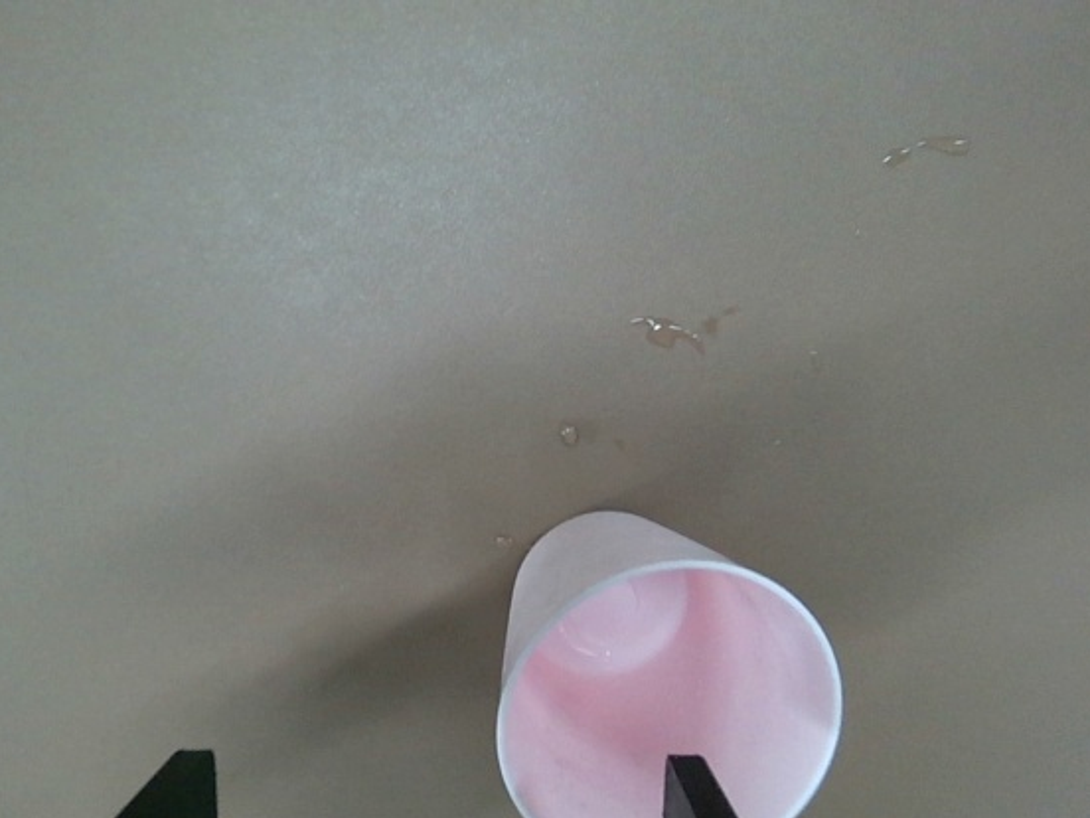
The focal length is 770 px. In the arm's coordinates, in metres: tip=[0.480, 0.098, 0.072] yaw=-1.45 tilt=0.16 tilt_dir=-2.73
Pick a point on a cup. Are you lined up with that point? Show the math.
Cup: pixel (668, 688)
Spot straight below the gripper: (447, 614)
Gap right in the image ≈ 0.067 m
Gap up in the image ≈ -0.016 m
Image right, in the arm's axes = (cos(yaw), sin(yaw)) = (cos(-1.45), sin(-1.45)) = (0.121, -0.993)
Image up, in the arm's axes = (-sin(yaw), cos(yaw)) = (0.993, 0.121)
Move = gap right * image right + gap up * image up = 0.067 * (0.121, -0.993) + (-0.016) * (0.993, 0.121) = (-0.008, -0.068) m
Target = tip + move = (0.480, 0.098) + (-0.008, -0.068) = (0.472, 0.030) m
Distance to move = sqrt((-0.008)^2 + (-0.068)^2) = 0.068 m
Lined up (within 0.02 m)? 0.068 >= 0.02, so no
